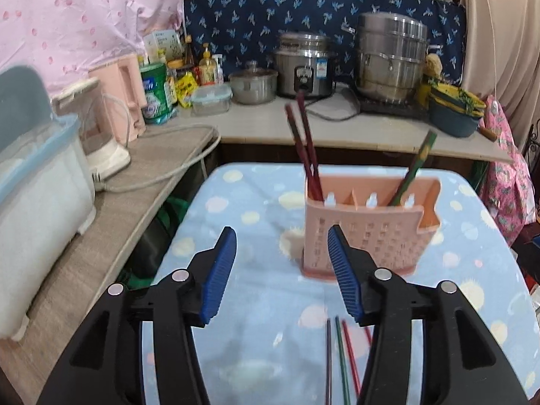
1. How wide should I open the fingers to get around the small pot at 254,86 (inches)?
6.9 in, roughly.
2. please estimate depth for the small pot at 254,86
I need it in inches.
Close to 31.1 in.
